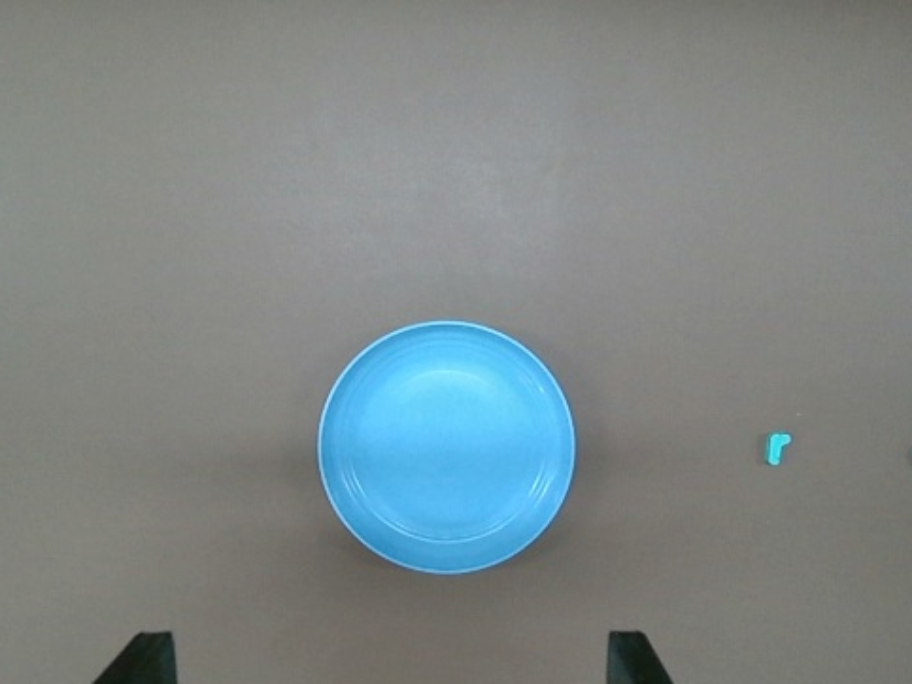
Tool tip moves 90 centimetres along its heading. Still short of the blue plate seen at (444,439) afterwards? No
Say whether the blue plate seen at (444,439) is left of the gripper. No
